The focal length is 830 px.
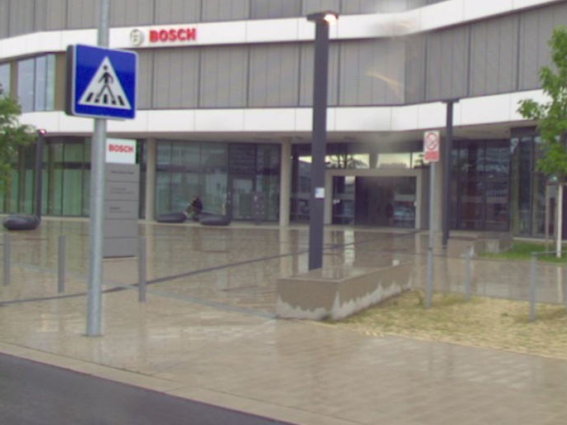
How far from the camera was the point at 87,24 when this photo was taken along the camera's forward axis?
44.0m

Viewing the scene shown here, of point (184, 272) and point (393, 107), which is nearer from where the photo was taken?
point (184, 272)

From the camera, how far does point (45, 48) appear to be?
44.6 metres

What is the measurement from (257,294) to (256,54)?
28.7 metres

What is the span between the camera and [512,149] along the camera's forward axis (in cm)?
4520

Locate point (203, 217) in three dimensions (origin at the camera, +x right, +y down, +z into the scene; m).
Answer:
(-4.25, 0.23, 44.49)

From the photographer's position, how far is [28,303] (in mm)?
12315

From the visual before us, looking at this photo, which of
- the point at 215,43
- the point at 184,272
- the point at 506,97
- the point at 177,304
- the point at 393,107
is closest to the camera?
the point at 177,304

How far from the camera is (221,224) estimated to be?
41431 millimetres

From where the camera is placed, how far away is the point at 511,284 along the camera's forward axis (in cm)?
1415

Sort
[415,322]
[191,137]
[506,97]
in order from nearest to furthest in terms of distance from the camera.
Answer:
[415,322] → [506,97] → [191,137]

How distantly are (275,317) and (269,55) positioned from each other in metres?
30.9

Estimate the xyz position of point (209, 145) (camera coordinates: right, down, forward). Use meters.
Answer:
(-4.30, -3.86, 49.13)

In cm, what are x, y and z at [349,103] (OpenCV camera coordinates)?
(313, -495, 3836)

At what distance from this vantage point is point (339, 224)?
46.6 metres

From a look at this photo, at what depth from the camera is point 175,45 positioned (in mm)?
41554

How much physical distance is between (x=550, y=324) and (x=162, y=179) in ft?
128

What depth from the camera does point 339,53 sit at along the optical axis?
38.6 meters

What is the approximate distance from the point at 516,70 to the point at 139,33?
20.0 metres

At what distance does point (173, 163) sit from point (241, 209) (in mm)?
6714

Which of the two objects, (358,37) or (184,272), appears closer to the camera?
(184,272)

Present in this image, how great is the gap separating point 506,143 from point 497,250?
2091 centimetres

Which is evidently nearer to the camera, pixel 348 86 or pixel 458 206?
pixel 348 86
